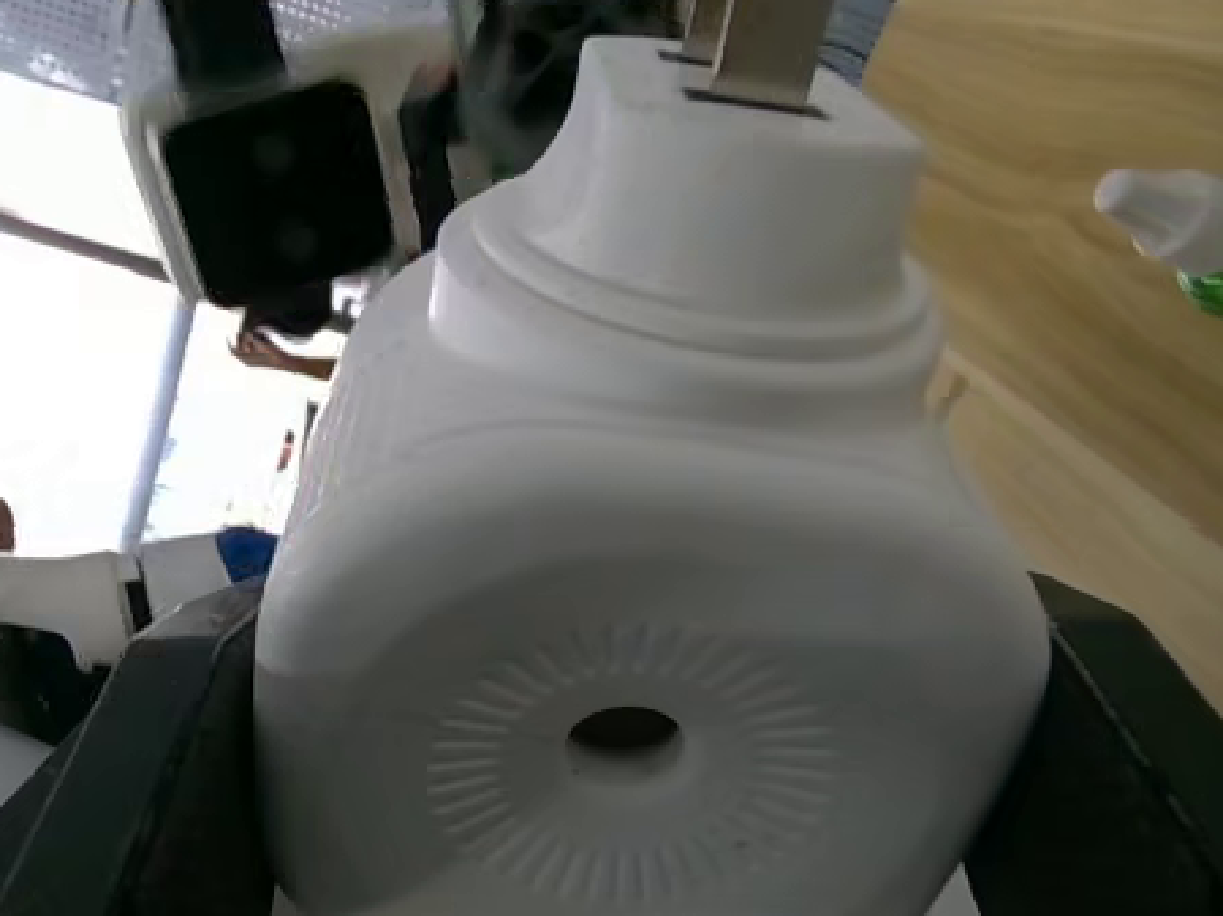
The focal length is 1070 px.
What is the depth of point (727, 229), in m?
0.067
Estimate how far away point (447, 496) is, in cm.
6.6
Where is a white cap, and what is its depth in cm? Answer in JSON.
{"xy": [1186, 218], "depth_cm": 30.9}
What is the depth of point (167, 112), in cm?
19.9
